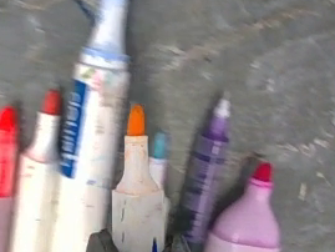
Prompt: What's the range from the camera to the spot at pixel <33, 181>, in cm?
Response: Close to 15.5 centimetres.

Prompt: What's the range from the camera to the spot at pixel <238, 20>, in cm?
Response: Close to 16.4 centimetres.

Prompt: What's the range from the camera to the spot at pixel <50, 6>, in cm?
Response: Close to 15.6 centimetres.

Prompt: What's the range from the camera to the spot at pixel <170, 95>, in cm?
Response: Close to 16.6 centimetres.

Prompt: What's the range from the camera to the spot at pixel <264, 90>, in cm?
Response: Close to 17.0 centimetres.

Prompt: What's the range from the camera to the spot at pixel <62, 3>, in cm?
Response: Close to 15.6 centimetres.

